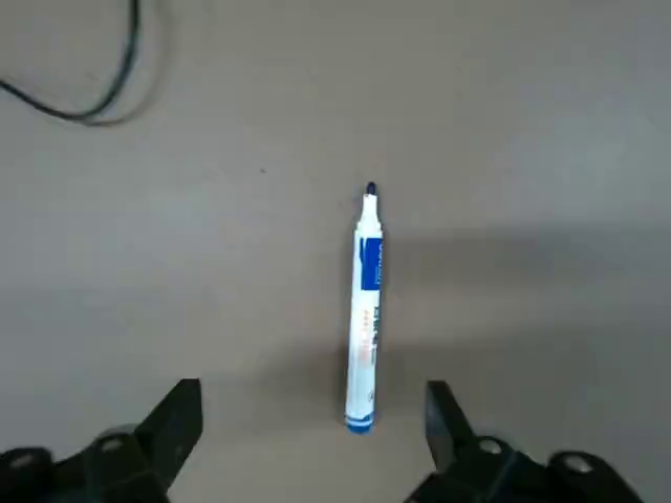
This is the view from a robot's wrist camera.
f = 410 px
the marker seen at column 363, row 315 width	1.7 cm
the marker seen at column 363, row 315 major axis length	13.7 cm
